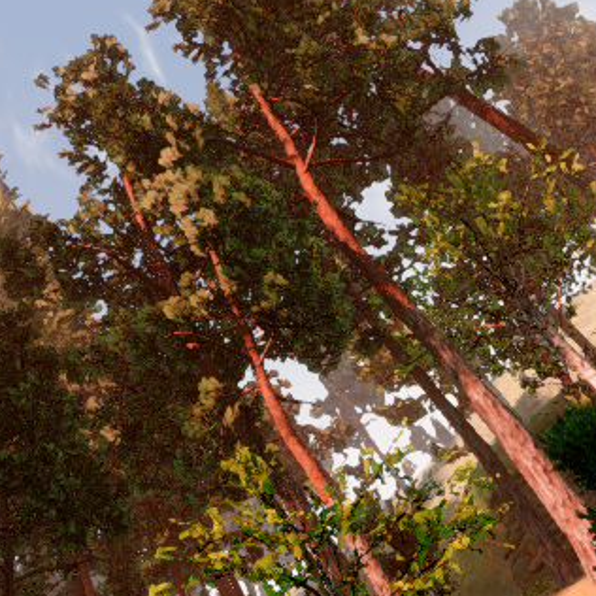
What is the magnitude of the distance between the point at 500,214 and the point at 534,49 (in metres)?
55.2

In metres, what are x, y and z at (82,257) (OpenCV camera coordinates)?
(-10.53, -2.17, 29.25)

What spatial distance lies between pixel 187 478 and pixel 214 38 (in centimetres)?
2091

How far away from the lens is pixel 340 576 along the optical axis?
20.6 metres

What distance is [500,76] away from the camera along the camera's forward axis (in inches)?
1247

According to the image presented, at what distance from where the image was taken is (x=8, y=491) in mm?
23490

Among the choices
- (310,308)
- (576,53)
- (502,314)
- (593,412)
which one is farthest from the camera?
(576,53)

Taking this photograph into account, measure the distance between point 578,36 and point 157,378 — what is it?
64.9 m

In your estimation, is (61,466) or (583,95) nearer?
(61,466)

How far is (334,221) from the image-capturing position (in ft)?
89.5

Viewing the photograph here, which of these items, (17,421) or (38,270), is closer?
(17,421)

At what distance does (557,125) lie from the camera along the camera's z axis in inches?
2260

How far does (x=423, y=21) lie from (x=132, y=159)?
1646 centimetres

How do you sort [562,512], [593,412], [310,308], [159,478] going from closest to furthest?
[593,412] < [562,512] < [310,308] < [159,478]

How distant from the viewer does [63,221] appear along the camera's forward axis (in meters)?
27.6

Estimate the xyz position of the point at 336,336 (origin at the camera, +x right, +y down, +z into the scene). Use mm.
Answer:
(1519, 1349, 24603)

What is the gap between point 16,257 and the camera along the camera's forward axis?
26982 mm

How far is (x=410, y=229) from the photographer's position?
44.0 meters

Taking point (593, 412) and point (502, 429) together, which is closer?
point (593, 412)

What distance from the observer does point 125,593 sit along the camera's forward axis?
149 ft

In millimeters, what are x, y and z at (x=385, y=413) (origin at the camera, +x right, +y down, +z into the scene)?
(8102, 10274, 58280)

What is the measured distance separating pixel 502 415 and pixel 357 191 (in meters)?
20.2

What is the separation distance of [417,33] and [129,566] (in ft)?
136
